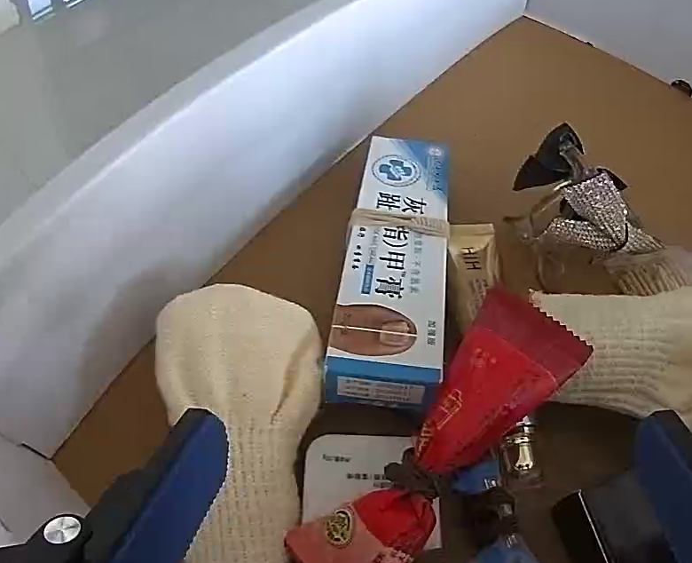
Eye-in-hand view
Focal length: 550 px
[request] The surface at <371, 381>: less than 0.4 meters from camera? Yes or no?
[reply] Yes
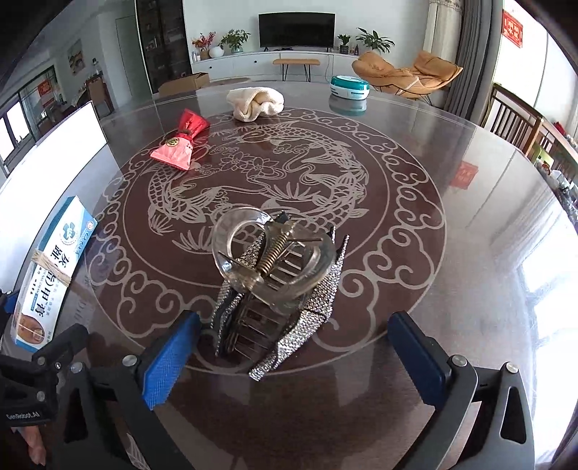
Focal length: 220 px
[request] The surface at <263, 83>: less than 0.2 meters from camera? Yes or no?
[reply] No
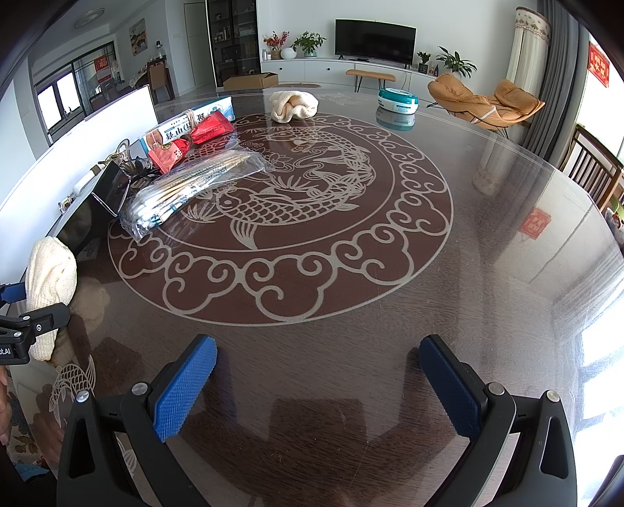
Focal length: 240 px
[request] The surface at <467, 294>: less than 0.066 meters from camera? Yes or no?
[reply] No
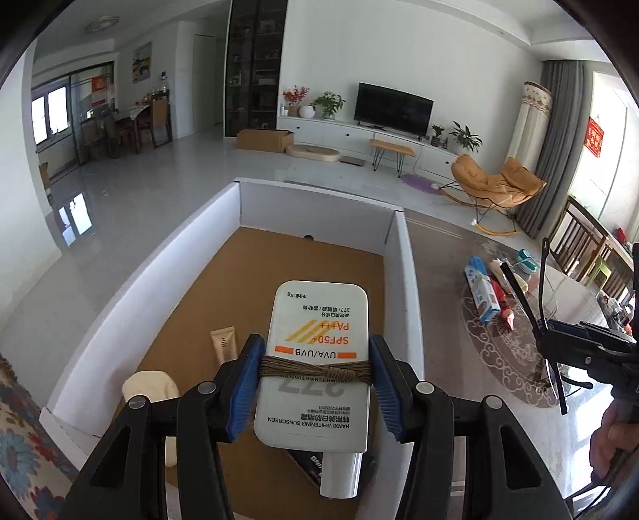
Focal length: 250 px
[request] The surface at <211, 407>: less than 0.13 meters from camera? Yes or no?
[reply] Yes
